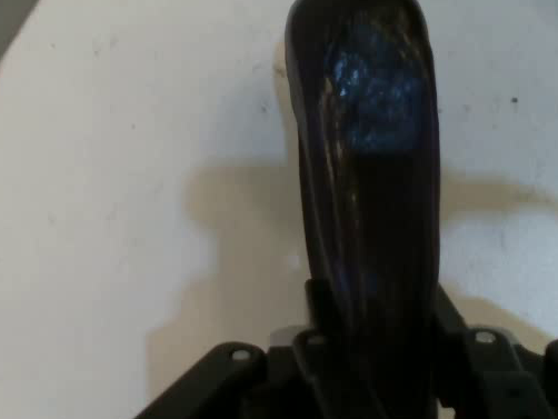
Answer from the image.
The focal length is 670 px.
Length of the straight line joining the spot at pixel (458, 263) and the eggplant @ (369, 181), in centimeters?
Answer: 8.6
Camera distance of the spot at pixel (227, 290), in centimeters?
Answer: 24.7
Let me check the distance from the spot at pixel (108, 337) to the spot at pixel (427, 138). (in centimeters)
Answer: 15.2
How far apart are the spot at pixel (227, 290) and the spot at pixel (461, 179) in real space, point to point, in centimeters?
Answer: 9.2
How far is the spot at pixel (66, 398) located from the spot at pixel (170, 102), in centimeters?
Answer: 12.0
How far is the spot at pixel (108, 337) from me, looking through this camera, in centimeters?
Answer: 25.5
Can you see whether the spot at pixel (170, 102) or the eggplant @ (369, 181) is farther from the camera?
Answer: spot at pixel (170, 102)
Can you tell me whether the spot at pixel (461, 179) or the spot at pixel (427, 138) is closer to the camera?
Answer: spot at pixel (427, 138)
